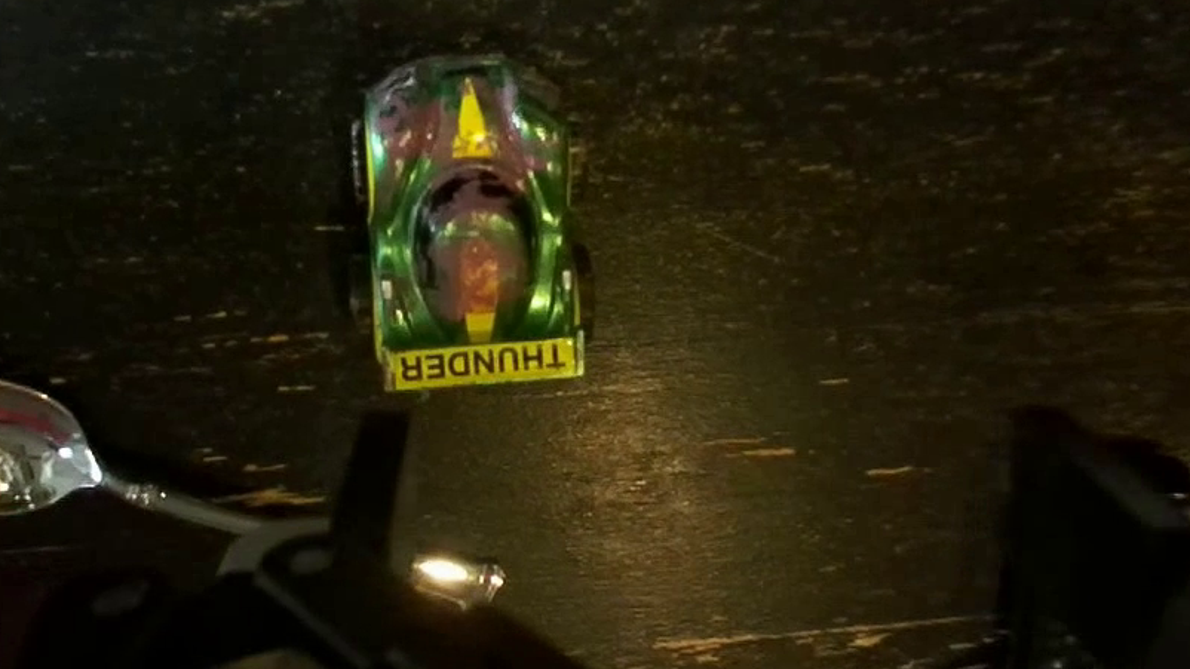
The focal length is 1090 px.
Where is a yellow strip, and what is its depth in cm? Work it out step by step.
Pixel: (503, 362)
Edges: (387, 372), (578, 356)
Apparent size = sqrt((578 - 387)^2 + (372 - 356)^2) = 192 px
Physical size: about 4.8 cm
Distance = focal length * physical size / apparent size = 1090 * 4.8 / 192 = 27.2 cm
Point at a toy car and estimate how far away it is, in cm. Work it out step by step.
Pixel: (477, 273)
Edges: (454, 57), (481, 383)
Apparent size = sqrt((481 - 454)^2 + (383 - 57)^2) = 327 px
Physical size: about 8.4 cm
Distance = focal length * physical size / apparent size = 1090 * 8.4 / 327 = 28.0 cm
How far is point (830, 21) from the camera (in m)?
0.30
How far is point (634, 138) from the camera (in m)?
0.30
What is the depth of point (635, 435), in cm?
33.3
